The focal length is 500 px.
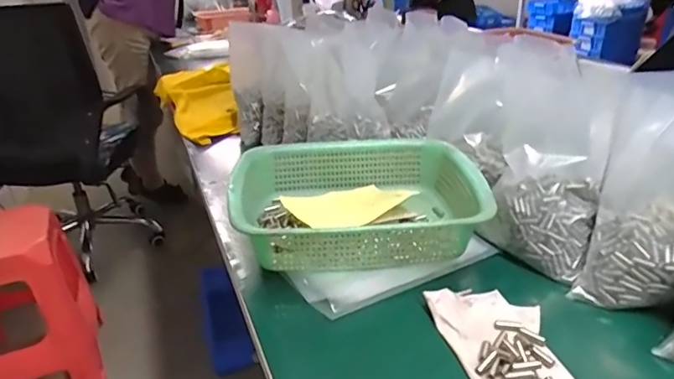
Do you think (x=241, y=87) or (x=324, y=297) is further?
(x=241, y=87)

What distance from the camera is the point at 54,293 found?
126.2 cm

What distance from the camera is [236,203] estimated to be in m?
0.565

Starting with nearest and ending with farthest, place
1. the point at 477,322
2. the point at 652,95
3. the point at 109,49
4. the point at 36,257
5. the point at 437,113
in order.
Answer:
the point at 477,322, the point at 652,95, the point at 437,113, the point at 36,257, the point at 109,49

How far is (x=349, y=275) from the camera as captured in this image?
561 millimetres

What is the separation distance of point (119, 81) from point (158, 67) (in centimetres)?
46.2

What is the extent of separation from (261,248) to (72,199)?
1.779 meters

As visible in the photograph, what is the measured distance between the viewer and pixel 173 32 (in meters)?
1.961

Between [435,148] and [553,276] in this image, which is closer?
[553,276]

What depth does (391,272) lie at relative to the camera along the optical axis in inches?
22.42

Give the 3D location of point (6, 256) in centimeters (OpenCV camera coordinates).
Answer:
(-77.2, 15.8, 117.5)

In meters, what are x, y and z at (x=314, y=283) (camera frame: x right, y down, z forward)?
(-0.024, 0.102, 0.547)

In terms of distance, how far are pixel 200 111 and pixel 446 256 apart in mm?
768

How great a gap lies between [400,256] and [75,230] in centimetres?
172.9

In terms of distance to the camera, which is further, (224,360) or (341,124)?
(224,360)

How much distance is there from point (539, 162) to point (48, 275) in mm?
1174

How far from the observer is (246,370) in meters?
1.440

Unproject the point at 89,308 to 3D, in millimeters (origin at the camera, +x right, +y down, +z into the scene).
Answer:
(-704, 337, 1430)

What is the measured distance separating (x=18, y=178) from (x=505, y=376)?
1652 mm

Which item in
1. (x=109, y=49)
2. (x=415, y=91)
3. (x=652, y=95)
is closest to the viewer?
(x=652, y=95)

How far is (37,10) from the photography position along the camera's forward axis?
4.083 feet

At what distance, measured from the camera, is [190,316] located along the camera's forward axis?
62.81 inches

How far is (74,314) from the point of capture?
1315 millimetres
